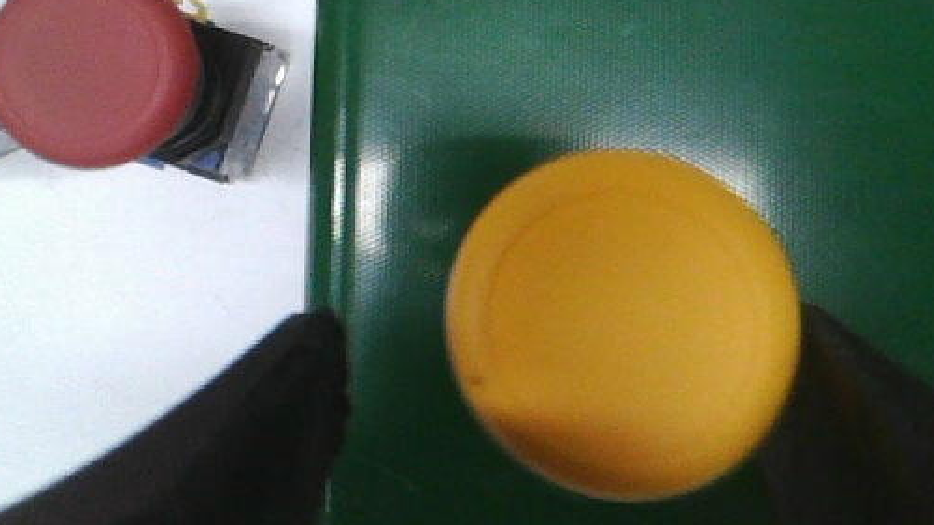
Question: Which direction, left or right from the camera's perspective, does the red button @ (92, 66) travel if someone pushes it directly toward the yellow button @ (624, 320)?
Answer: right

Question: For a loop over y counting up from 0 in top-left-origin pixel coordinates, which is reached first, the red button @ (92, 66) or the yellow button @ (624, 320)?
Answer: the red button

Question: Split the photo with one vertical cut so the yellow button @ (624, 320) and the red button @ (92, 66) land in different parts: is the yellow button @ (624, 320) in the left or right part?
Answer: right

